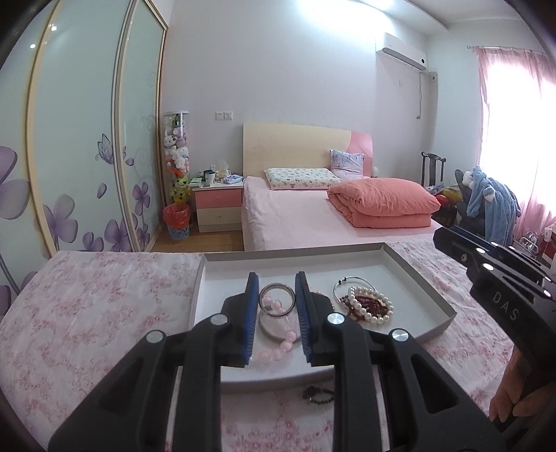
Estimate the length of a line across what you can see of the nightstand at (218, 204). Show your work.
Actual size ≈ 46.8 cm
Edges: (217, 182), (220, 231)
Size in pixels = √((220 − 217)² + (231 − 182)²) = 49 px
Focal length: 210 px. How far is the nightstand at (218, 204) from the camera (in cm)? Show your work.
Depth = focal length × actual size ÷ size in pixels = 210 × 46.8 ÷ 49 = 200.6 cm
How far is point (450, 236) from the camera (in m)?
0.121
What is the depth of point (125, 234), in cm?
126.1
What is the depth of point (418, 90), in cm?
207.0
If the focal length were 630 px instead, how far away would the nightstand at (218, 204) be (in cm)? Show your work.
Depth = focal length × actual size ÷ size in pixels = 630 × 46.8 ÷ 49 = 601.7 cm
